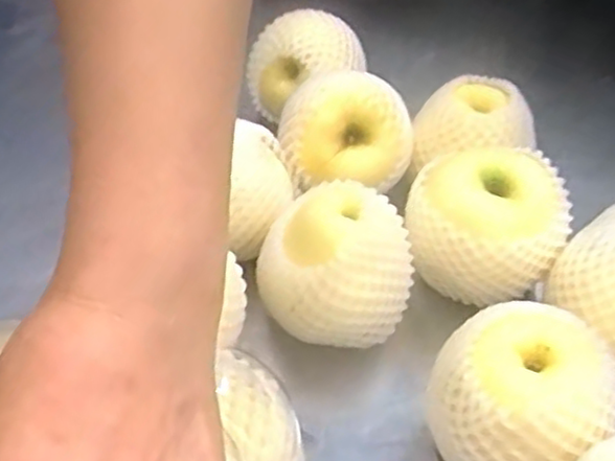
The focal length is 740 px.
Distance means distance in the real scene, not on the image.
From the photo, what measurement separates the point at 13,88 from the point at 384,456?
513 mm

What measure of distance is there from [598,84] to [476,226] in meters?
0.348

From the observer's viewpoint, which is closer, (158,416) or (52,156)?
(158,416)

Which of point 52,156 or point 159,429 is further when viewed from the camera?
point 52,156

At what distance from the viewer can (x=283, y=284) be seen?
1.427ft

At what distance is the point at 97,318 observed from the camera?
192mm

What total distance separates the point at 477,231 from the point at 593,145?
24.9cm

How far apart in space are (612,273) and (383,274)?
0.425ft

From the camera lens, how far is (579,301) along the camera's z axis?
43.0cm

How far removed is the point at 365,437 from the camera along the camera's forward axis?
425mm

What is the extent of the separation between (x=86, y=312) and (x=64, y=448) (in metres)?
0.034

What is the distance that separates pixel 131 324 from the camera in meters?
0.194

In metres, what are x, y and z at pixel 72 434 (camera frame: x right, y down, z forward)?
(-0.059, 0.051, 0.185)

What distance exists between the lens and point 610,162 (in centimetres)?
62.8

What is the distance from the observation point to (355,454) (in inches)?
16.40

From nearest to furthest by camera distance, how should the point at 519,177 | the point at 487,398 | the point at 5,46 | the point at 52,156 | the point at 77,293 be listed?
the point at 77,293 < the point at 487,398 < the point at 519,177 < the point at 52,156 < the point at 5,46

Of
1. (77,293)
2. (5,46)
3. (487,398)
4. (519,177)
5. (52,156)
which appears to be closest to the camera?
(77,293)

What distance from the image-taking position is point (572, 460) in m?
0.349

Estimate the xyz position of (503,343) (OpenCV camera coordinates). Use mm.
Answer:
(100, 57, 376)

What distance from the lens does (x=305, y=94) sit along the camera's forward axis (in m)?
0.529

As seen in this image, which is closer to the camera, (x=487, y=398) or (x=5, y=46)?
(x=487, y=398)

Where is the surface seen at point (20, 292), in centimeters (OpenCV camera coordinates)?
(-19.6, 4.2, 50.5)
